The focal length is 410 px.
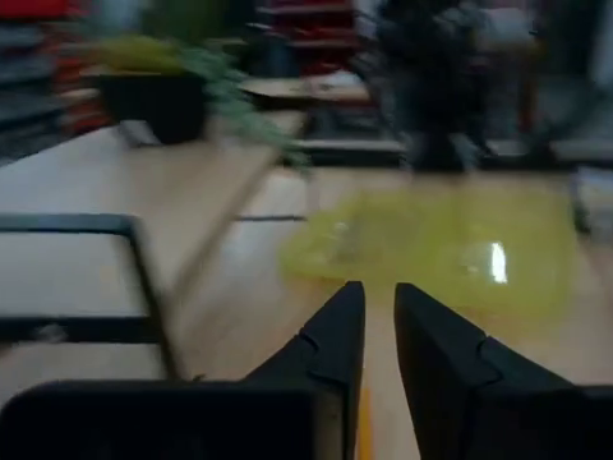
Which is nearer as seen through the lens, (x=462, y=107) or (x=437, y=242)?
(x=437, y=242)

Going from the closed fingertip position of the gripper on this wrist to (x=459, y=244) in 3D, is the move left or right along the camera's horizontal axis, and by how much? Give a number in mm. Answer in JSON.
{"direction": "right", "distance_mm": 156}

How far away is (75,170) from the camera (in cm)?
30.1

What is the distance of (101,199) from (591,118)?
0.690m

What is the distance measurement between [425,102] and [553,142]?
220 millimetres

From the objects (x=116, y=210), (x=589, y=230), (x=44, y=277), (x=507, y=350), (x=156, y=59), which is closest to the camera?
(x=507, y=350)

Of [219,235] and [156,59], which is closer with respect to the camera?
[219,235]

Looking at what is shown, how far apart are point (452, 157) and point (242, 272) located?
1.456 feet

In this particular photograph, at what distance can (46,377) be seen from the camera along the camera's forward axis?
334mm

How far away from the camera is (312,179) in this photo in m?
0.695

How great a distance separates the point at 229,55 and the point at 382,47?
0.223 meters

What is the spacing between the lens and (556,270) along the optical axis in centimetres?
40.2

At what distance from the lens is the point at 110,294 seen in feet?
0.503

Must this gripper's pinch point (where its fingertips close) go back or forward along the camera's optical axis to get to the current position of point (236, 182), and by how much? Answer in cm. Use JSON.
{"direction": "forward", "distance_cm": 15.0}

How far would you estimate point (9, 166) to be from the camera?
0.325m

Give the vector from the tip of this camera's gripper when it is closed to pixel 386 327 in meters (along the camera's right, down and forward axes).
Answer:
(0.048, 0.064, 0.241)

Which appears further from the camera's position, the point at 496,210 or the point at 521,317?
the point at 496,210

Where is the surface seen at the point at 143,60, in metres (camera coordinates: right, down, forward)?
(-0.120, -0.126, 0.322)

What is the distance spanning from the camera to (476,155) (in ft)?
2.284

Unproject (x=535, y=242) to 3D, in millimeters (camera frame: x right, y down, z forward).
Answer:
(267, 14, 455)

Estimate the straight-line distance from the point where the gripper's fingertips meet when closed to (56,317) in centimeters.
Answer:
11.2

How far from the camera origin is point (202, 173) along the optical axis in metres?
0.279

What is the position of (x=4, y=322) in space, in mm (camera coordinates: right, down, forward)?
(-101, 31, 149)

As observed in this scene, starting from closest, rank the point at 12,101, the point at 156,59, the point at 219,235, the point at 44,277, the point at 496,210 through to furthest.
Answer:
the point at 44,277, the point at 219,235, the point at 156,59, the point at 496,210, the point at 12,101

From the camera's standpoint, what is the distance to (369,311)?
0.371 meters

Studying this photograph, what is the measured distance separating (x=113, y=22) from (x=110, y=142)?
96 mm

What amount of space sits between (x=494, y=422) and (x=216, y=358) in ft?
1.019
